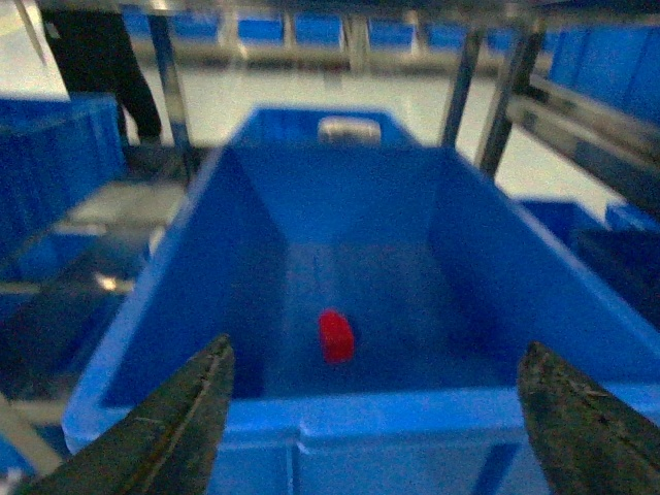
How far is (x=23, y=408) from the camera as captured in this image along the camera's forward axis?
1.329 feet

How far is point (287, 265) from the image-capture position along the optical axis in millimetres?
622

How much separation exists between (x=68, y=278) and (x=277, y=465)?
43.2cm

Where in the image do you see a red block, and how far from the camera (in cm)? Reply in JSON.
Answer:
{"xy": [335, 336], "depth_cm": 45.0}

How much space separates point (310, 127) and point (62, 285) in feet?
2.085

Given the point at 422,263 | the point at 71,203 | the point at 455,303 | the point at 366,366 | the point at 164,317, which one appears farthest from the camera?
the point at 71,203

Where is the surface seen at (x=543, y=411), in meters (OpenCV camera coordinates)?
(0.045, 0.033, 0.087)

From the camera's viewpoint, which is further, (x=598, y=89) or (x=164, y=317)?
(x=598, y=89)

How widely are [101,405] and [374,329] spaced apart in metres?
0.347

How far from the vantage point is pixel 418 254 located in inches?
25.96

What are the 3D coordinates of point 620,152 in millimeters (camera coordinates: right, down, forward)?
(428, -159, 610)

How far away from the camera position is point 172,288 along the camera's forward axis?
12.87 inches

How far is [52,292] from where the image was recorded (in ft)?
1.592

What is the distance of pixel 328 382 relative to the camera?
443 millimetres

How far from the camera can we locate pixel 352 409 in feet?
0.676

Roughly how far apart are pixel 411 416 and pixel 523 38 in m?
0.868

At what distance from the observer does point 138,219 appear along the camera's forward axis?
2.367ft

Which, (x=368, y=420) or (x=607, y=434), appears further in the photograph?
(x=368, y=420)
